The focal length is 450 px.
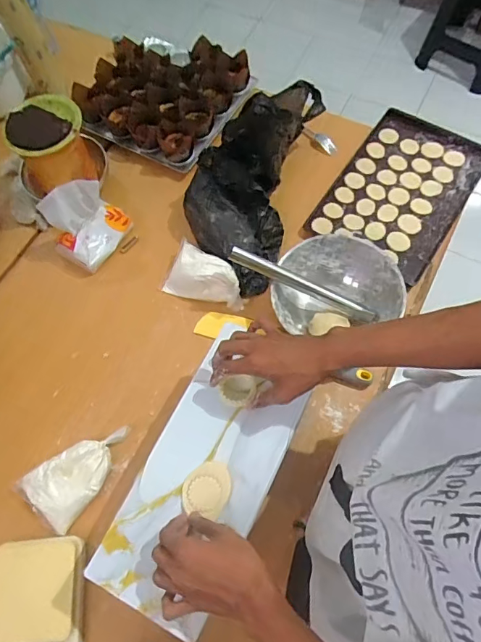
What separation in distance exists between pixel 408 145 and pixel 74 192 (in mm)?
676

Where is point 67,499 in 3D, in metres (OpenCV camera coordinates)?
(-0.265, 0.274, 0.694)

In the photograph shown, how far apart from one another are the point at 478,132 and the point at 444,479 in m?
2.445

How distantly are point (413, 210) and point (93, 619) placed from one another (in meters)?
0.893

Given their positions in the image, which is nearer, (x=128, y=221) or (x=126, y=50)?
(x=128, y=221)

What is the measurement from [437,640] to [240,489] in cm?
29.5

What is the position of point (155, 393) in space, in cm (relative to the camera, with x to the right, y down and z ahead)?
(-14.8, 12.6, 78.4)

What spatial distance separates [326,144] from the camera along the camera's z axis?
955 mm

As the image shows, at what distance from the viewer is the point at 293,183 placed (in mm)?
1004

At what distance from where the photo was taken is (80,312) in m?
0.842

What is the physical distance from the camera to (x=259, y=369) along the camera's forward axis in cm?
54.6

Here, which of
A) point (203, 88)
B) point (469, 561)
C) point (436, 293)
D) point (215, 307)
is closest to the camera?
point (469, 561)

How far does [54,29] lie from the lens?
1.029m

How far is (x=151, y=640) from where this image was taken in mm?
637

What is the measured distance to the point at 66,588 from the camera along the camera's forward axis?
2.120ft

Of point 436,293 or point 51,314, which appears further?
point 436,293

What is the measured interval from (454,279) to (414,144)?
99.5 cm

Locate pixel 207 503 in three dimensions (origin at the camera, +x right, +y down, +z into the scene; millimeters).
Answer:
(-42, 233, 575)

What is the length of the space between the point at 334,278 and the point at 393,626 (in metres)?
0.571

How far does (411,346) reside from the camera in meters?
0.479

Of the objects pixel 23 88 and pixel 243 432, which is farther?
pixel 23 88

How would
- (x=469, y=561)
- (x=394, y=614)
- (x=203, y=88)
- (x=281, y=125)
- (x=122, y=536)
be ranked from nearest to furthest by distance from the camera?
(x=469, y=561) → (x=394, y=614) → (x=122, y=536) → (x=281, y=125) → (x=203, y=88)

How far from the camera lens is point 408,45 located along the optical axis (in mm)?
2026
